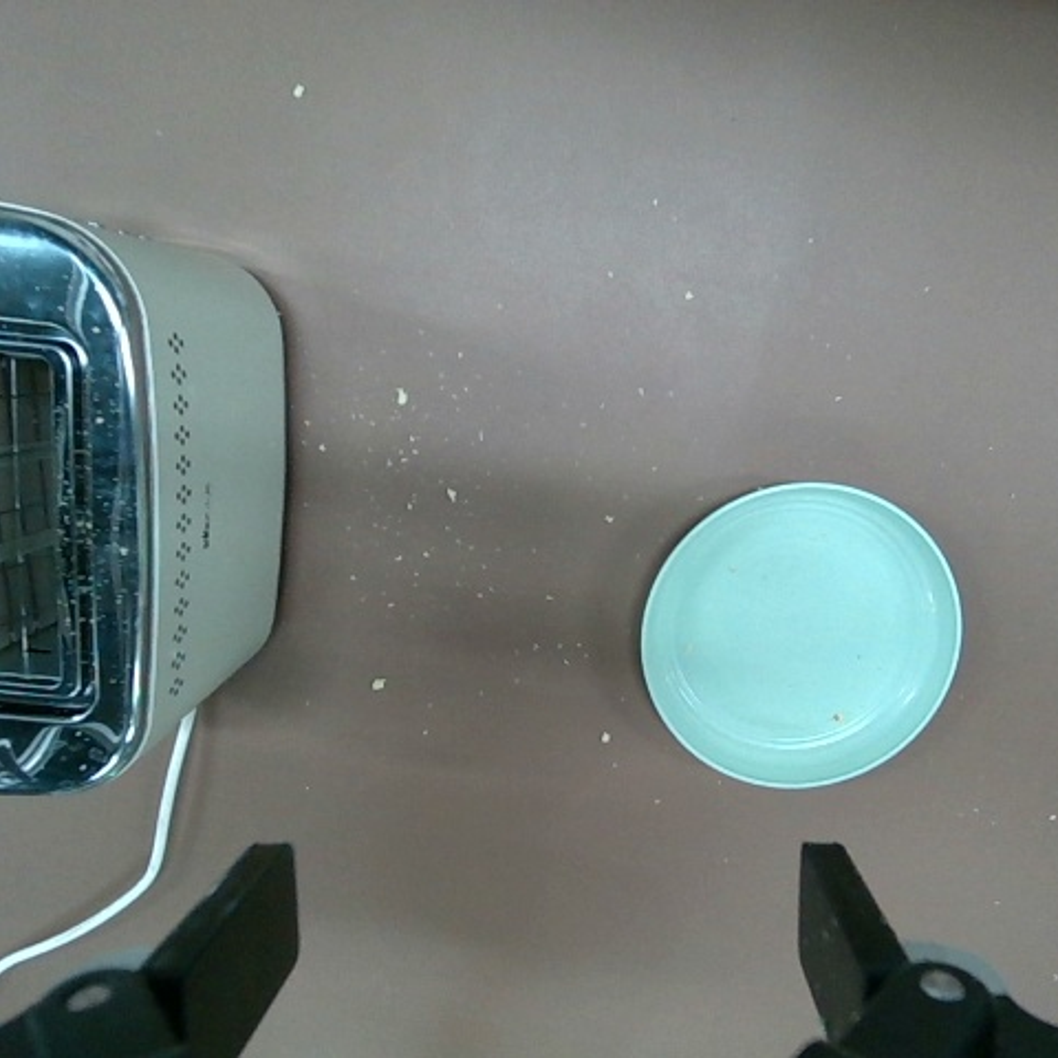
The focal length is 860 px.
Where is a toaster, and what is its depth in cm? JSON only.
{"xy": [91, 373], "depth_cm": 32.8}
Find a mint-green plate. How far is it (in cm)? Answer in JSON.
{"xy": [801, 629], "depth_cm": 54.2}
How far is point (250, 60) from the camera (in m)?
0.471
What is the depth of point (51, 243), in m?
0.319
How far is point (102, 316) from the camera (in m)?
0.324
